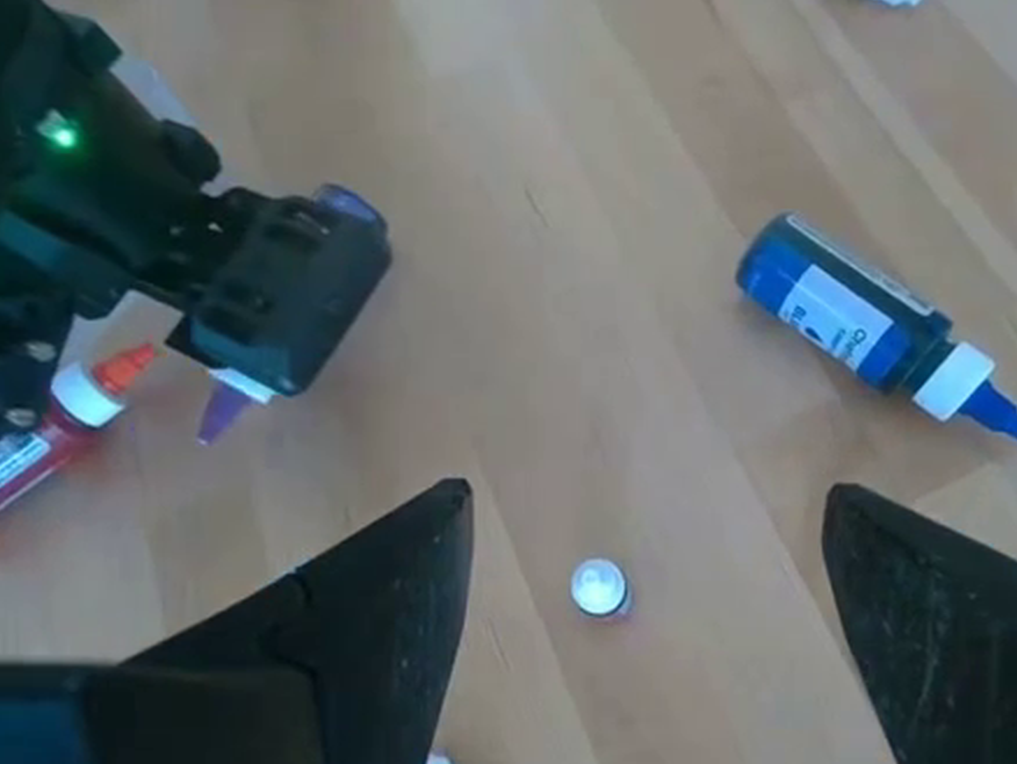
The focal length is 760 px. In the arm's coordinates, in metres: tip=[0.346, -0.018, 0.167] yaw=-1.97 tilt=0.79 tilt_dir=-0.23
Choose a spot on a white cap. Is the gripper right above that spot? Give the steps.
White cap: pixel (597, 581)
Spot straight below the gripper: (691, 655)
Offset right in the picture ≈ -0.028 m
Offset up in the picture ≈ 0.021 m
Picture right, in the arm's axes = (cos(yaw), sin(yaw)) = (cos(-1.97), sin(-1.97)) = (-0.389, -0.921)
Picture up, in the arm's axes = (-sin(yaw), cos(yaw)) = (0.921, -0.389)
Move = offset right · picture right + offset up · picture up = -0.028 · (-0.389, -0.921) + 0.021 · (0.921, -0.389) = (0.030, 0.018) m
Goal = tip + move = (0.346, -0.018) + (0.030, 0.018) = (0.376, 0.000) m
Distance to move = √(0.030² + 0.018²) = 0.035 m
Lined up (within 0.02 m)? 0.035 ≥ 0.02, so no
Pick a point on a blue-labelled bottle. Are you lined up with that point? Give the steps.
Blue-labelled bottle: pixel (871, 323)
Spot straight below the gripper: (691, 655)
Offset right in the picture ≈ 0.072 m
Offset up in the picture ≈ 0.108 m
Picture right, in the arm's axes = (cos(yaw), sin(yaw)) = (cos(-1.97), sin(-1.97)) = (-0.389, -0.921)
Picture up, in the arm's axes = (-sin(yaw), cos(yaw)) = (0.921, -0.389)
Move = offset right · picture right + offset up · picture up = 0.072 · (-0.389, -0.921) + 0.108 · (0.921, -0.389) = (0.071, -0.108) m
Goal = tip + move = (0.346, -0.018) + (0.071, -0.108) = (0.417, -0.126) m
Distance to move = √(0.071² + (-0.108)²) = 0.129 m
Lined up (within 0.02 m)? 0.129 ≥ 0.02, so no
